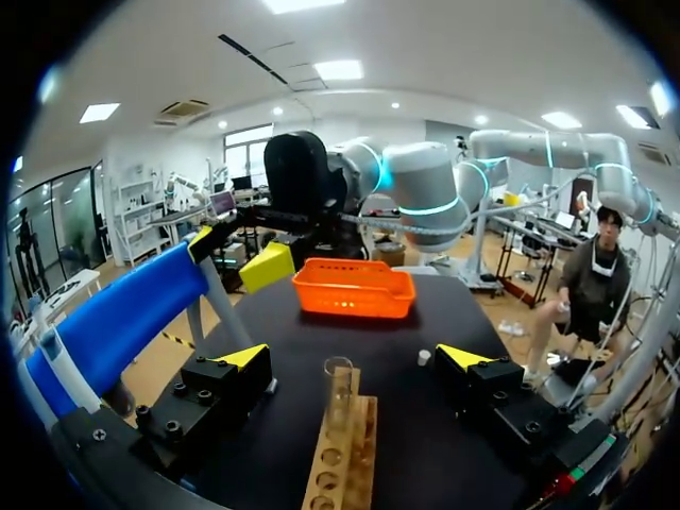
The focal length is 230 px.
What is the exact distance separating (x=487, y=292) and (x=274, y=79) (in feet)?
12.949

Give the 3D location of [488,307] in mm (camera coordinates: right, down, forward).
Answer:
(1313, 401, 1862)

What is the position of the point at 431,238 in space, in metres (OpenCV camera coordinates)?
(0.127, -0.043, 0.340)

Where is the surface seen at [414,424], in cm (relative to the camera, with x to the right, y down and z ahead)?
(9.8, 24.5, 27.6)

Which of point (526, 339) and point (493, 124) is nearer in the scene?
point (526, 339)

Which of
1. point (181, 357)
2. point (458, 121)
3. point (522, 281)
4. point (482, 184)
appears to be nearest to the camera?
point (482, 184)

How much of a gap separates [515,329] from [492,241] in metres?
3.046

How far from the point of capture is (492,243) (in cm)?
378.2

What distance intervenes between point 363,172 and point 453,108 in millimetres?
4512

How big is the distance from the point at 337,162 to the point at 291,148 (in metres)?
0.094

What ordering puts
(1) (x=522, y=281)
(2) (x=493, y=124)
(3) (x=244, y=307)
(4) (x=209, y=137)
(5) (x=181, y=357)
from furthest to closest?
(4) (x=209, y=137)
(2) (x=493, y=124)
(1) (x=522, y=281)
(5) (x=181, y=357)
(3) (x=244, y=307)

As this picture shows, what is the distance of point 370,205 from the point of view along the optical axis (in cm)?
234.2

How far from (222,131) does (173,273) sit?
6184 millimetres

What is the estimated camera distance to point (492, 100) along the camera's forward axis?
7.871 ft

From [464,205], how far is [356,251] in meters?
1.321

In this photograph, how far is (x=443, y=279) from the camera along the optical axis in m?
0.732

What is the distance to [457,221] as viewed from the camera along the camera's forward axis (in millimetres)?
325

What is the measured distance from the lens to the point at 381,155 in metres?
0.329

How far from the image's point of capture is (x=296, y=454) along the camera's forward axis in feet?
0.745

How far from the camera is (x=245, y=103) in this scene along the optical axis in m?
2.982

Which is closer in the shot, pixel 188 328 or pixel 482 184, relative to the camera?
pixel 482 184

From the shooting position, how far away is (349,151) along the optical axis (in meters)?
0.289

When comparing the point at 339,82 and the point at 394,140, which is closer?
the point at 339,82
